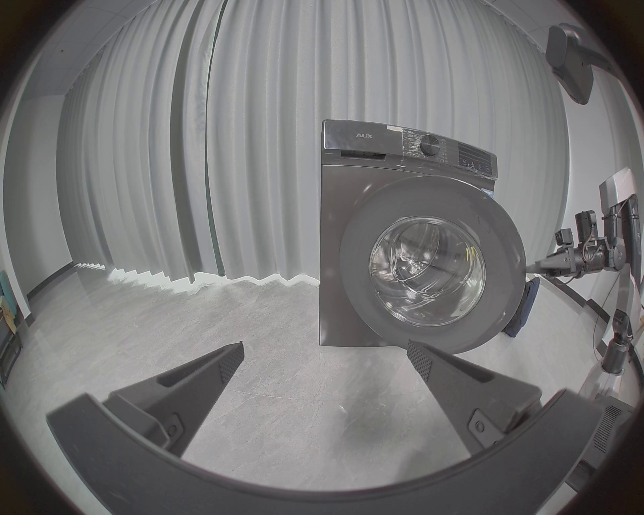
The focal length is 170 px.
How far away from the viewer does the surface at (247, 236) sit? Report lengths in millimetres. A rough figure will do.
1036 mm
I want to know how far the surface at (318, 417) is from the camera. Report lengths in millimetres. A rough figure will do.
447 mm
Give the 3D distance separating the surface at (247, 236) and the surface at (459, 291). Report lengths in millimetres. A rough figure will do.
1109 mm
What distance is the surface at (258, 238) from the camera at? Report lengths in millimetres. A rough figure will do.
1048 mm
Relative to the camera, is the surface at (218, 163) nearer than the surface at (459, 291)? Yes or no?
no
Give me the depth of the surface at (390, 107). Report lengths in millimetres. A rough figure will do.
734 mm
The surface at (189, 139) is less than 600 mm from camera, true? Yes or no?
no
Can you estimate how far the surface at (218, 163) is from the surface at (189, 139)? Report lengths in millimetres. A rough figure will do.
264 mm
